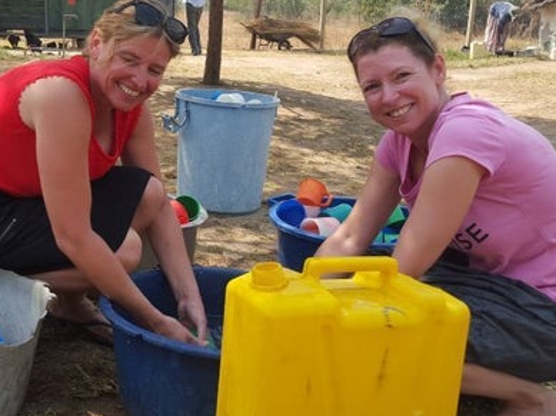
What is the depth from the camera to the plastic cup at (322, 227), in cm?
268.4
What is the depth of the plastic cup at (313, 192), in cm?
302.7
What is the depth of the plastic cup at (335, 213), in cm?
296.3
